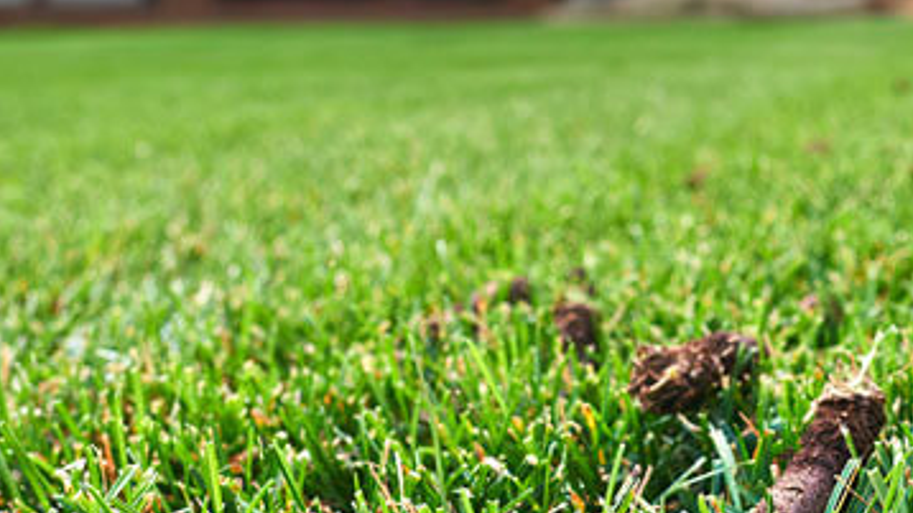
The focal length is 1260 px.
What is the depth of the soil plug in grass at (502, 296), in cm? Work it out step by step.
Endpoints: (471, 301), (533, 288)
Real size ≈ 4.9 cm
Apparent size = √((533 - 471)² + (301 - 288)²) = 63 px
Distance = focal length · real size / apparent size = 1260 · 4.9 / 63 = 98.0 cm
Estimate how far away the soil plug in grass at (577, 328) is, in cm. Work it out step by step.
Endpoints: (580, 300), (580, 356)
Real size ≈ 3.9 cm
Apparent size = 356 - 300 = 56 px
Distance = focal length · real size / apparent size = 1260 · 3.9 / 56 = 87.8 cm
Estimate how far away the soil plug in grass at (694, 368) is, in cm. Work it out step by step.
Endpoints: (628, 388), (761, 358)
Real size ≈ 8.0 cm
Apparent size = √((761 - 628)² + (388 - 358)²) = 136 px
Distance = focal length · real size / apparent size = 1260 · 8.0 / 136 = 74.1 cm
